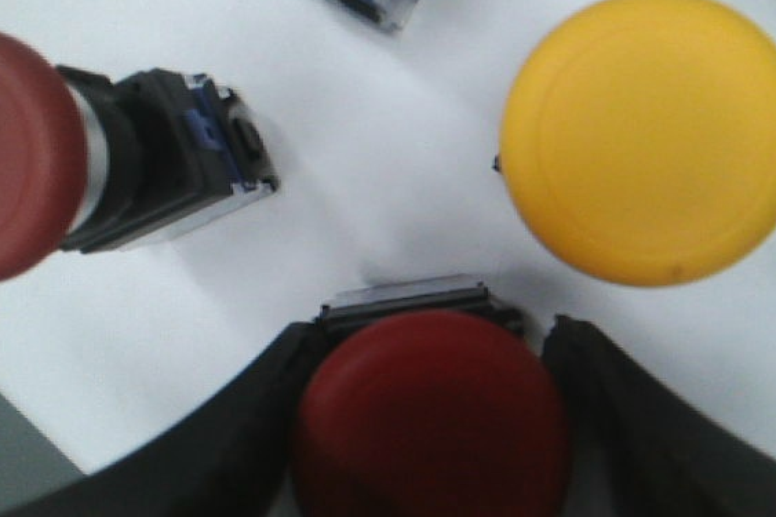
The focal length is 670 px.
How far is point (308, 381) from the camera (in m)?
0.11
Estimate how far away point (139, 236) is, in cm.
14.8
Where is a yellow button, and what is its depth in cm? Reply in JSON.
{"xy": [654, 138], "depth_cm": 8.5}
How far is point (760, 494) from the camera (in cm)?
6.7
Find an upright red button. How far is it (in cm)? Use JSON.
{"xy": [427, 443], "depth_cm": 9.2}
